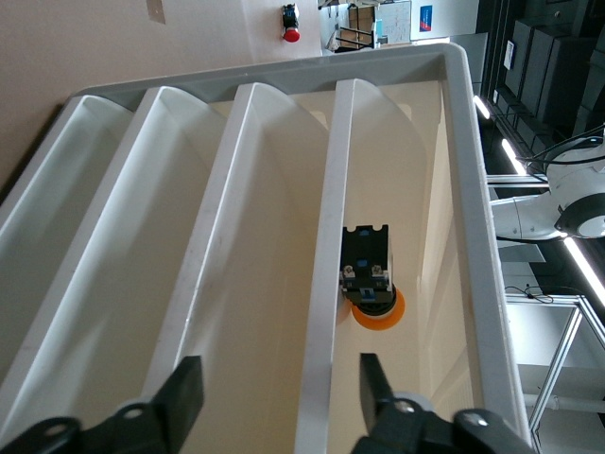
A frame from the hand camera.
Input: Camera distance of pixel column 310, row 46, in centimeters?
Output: The depth is 116.6 centimeters.
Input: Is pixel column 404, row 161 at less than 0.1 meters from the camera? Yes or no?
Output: No.
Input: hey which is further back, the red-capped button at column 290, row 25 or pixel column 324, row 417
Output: The red-capped button at column 290, row 25 sits farther back.
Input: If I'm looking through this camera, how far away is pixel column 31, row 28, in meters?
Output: Around 0.255 meters.
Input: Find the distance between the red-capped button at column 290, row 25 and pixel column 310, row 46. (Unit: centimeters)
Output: About 32.1 centimeters apart.
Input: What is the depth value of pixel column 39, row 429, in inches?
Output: Looks like 4.0 inches.
